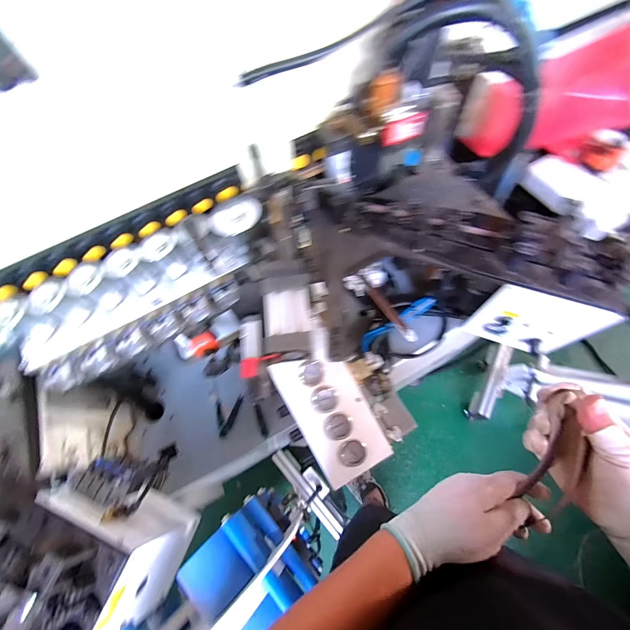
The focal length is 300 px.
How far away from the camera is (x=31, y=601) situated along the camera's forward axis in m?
0.351

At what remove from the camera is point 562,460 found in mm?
328

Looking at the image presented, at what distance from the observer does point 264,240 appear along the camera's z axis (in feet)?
2.122

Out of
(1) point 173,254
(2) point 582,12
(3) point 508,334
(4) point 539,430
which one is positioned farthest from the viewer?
(2) point 582,12

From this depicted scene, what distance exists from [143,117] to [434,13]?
3.372 feet

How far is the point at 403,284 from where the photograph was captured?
2.950ft

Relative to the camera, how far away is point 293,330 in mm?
504

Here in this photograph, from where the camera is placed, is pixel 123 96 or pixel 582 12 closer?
pixel 582 12

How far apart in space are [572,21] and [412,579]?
1.368m

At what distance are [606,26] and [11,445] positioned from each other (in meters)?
1.636

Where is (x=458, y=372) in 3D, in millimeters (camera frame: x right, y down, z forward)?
(685, 275, 1431)

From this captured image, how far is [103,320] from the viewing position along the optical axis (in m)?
0.636

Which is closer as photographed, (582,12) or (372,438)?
(372,438)

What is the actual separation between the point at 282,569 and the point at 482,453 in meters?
1.180

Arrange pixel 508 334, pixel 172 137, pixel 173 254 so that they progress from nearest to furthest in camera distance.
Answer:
1. pixel 173 254
2. pixel 508 334
3. pixel 172 137

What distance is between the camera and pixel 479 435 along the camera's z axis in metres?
1.354

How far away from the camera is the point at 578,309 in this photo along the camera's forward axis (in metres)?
0.608

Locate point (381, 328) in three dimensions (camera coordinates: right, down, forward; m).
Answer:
(0.179, 0.036, 0.806)

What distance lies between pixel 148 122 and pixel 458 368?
1.634m

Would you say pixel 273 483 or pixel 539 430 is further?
pixel 273 483

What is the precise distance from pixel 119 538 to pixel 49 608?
3.58 inches

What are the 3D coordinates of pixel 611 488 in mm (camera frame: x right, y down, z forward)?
(272, 159, 276)

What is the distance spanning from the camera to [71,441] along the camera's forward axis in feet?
2.221
